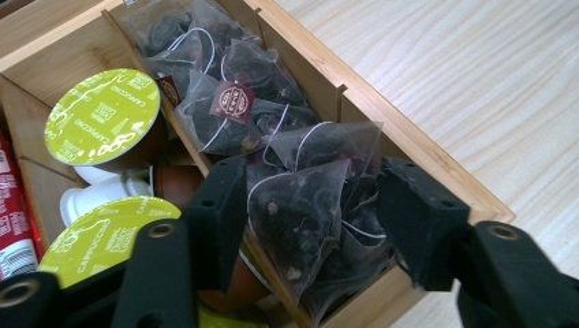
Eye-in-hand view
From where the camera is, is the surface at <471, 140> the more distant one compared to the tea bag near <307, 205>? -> Yes.
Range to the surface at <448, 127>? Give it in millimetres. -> 194
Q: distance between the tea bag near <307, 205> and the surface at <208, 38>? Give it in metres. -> 0.121
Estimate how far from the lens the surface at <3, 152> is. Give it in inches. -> 6.1
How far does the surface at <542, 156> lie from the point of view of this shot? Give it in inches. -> 7.0
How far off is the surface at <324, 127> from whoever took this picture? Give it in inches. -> 5.2
